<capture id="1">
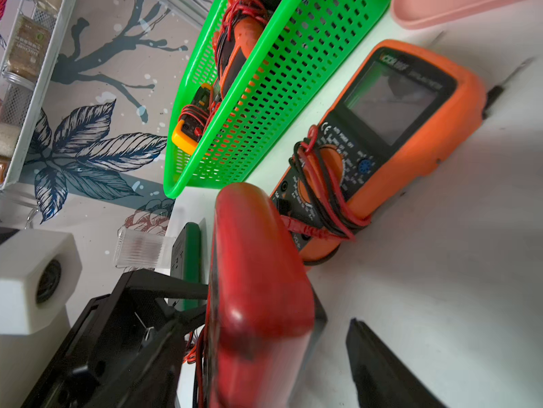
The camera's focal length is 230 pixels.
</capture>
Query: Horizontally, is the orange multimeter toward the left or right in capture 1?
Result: right
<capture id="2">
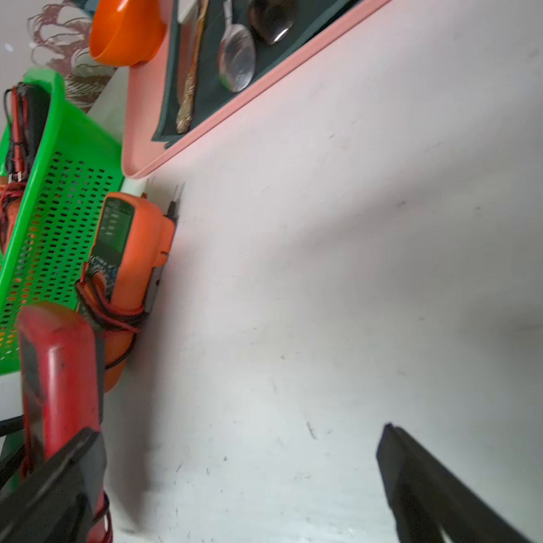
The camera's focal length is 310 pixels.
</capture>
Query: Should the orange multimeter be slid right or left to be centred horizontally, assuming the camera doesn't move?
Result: right
